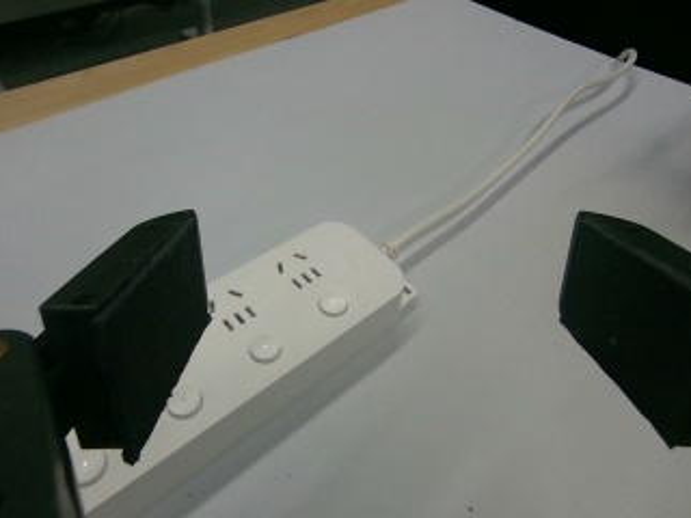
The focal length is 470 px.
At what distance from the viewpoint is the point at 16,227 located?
0.309 meters

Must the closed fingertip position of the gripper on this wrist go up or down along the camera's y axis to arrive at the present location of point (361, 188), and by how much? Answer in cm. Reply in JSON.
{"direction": "up", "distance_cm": 4.9}

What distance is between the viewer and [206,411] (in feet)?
0.659

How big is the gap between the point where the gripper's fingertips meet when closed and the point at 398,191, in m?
0.260

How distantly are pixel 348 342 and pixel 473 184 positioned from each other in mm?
194

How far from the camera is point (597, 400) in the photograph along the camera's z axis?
24.9 cm

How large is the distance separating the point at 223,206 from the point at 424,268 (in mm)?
149

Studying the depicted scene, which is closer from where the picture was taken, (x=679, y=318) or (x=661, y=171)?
(x=679, y=318)

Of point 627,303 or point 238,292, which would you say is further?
point 238,292

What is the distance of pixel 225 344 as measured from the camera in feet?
0.731

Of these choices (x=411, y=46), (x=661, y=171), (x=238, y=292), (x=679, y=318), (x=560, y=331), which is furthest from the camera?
(x=411, y=46)

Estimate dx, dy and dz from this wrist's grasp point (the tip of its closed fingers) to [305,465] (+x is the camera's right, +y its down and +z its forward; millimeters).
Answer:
(-25, 101, 111)

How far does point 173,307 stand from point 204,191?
275mm

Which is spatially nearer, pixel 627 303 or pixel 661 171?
pixel 627 303

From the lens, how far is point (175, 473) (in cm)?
20.1

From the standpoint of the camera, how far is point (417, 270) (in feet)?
1.005

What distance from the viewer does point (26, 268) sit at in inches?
11.27

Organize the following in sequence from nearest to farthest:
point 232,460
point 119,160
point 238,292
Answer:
point 232,460 → point 238,292 → point 119,160

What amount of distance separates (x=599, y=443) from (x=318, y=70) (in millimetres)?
421

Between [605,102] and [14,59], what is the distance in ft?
6.884

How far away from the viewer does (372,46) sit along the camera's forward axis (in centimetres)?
54.4

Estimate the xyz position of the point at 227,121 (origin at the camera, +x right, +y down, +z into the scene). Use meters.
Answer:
(-0.103, -0.120, 0.413)

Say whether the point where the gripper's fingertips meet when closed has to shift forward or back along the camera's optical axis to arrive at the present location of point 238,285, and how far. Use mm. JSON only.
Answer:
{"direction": "forward", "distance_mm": 138}

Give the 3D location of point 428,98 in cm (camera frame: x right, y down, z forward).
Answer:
(8.3, -16.0, 46.5)

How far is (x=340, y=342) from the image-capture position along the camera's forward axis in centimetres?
23.5

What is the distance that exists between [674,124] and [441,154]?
259mm

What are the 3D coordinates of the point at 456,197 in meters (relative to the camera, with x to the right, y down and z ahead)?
(0.086, -0.047, 0.360)
